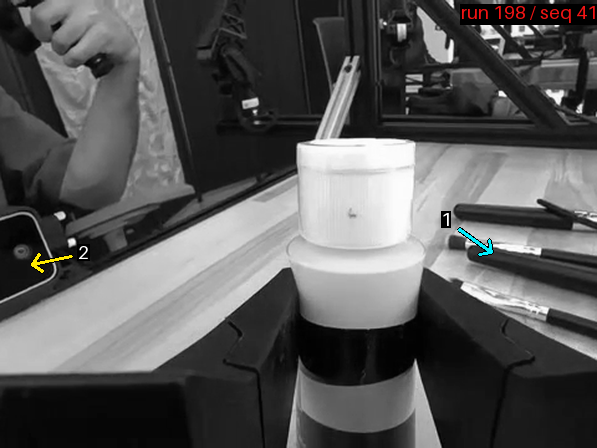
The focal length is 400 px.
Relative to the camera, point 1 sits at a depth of 8.7 in.
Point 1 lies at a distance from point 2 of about 10.1 in.
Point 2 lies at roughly 9.2 in from the camera.
